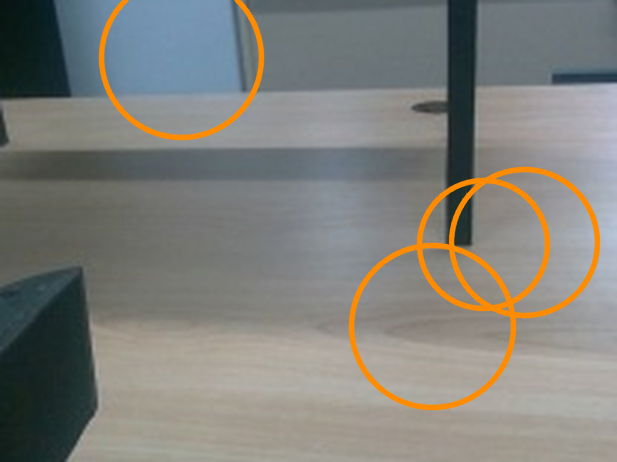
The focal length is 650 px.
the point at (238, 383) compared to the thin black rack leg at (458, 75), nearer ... point at (238, 383)
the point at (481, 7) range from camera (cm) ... 163.4
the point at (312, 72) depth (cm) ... 180.1
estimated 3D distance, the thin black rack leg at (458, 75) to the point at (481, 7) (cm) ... 151.6
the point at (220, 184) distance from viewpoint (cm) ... 39.1
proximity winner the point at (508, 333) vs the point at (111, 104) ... point at (508, 333)
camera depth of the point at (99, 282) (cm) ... 27.9
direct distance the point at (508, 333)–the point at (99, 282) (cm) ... 17.0
